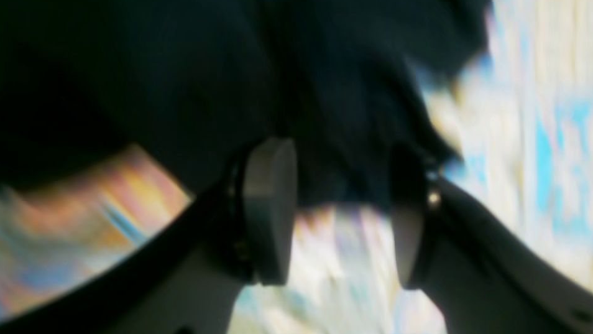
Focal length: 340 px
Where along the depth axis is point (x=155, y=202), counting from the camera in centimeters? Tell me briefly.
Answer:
The camera depth at point (x=155, y=202) is 16.5 centimetres.
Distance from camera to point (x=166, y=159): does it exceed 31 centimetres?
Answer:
no
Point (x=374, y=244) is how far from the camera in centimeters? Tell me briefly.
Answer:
Point (x=374, y=244) is at a depth of 17.3 centimetres.
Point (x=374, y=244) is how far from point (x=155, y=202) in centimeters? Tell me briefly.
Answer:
From point (x=155, y=202) to point (x=374, y=244) it is 10.8 centimetres.
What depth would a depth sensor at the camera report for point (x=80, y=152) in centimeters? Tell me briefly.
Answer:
The camera sees point (x=80, y=152) at a depth of 16.3 centimetres.
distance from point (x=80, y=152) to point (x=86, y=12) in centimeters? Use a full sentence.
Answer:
The real-world distance between point (x=80, y=152) and point (x=86, y=12) is approximately 6.1 centimetres.
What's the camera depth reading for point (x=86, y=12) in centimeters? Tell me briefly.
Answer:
Point (x=86, y=12) has a depth from the camera of 16.3 centimetres.
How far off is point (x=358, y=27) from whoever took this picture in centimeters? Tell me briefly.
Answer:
The camera depth at point (x=358, y=27) is 17.5 centimetres.
